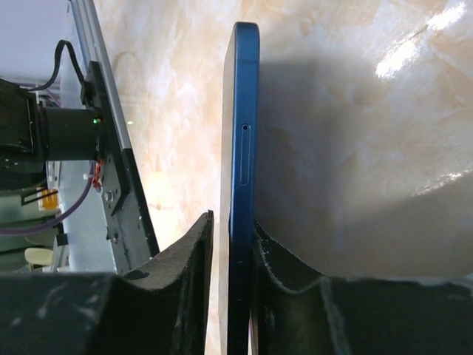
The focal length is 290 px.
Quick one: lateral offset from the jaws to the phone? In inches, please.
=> 0.2 inches to the right
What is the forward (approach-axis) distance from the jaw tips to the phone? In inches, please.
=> 0.4 inches
